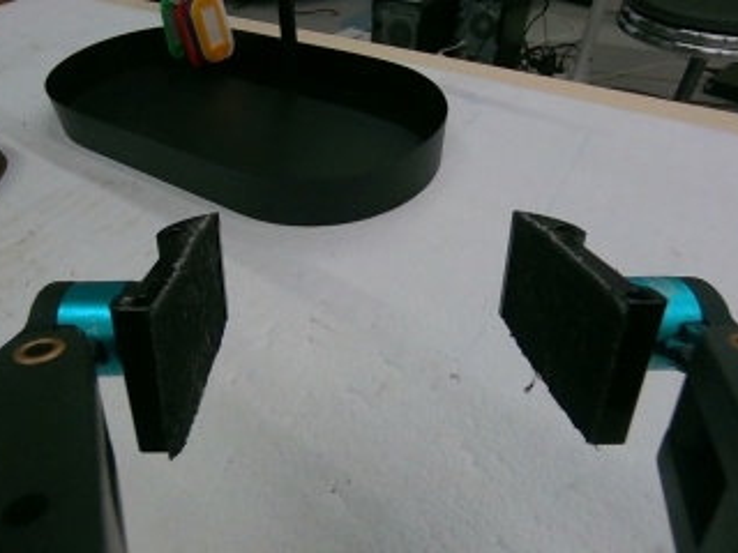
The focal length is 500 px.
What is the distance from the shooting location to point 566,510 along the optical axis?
0.163 m

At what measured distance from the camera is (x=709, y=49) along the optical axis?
839 mm

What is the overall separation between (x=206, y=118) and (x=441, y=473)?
11.41 inches

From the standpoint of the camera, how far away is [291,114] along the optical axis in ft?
1.159

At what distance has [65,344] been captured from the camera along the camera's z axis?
0.229 feet

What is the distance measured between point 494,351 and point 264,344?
0.094m

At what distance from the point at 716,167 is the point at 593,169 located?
68mm

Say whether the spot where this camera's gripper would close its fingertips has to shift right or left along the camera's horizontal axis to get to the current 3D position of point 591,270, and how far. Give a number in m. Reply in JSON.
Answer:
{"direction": "right", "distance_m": 0.037}

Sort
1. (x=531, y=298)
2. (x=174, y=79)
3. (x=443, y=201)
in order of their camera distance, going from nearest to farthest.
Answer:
(x=531, y=298) → (x=443, y=201) → (x=174, y=79)

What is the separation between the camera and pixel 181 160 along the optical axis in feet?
0.882

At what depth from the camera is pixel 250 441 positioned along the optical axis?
0.176 m

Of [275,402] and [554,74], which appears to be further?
[554,74]

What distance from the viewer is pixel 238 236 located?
0.257 meters

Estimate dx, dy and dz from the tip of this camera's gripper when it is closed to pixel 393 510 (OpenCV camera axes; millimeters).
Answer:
(9, 68, 48)

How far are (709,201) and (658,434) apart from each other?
156 mm

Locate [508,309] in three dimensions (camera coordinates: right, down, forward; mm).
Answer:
(31, 8, 118)

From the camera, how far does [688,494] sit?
0.071 m

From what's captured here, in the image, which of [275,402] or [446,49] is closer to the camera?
[275,402]

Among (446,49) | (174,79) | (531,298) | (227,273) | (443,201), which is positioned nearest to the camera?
(531,298)

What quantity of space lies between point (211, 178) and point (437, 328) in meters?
0.145

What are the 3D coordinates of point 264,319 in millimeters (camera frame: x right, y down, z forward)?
(-46, 19, 217)

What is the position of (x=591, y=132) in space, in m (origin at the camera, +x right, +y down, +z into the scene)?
(0.141, -0.092, 0.332)

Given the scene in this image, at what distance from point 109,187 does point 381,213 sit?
6.49 inches

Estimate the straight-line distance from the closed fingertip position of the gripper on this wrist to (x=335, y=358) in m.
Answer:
0.095

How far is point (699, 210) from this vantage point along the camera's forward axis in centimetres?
27.3

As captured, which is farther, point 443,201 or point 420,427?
point 443,201

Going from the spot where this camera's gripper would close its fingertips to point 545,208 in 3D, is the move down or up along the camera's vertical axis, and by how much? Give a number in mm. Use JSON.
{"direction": "up", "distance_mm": 42}
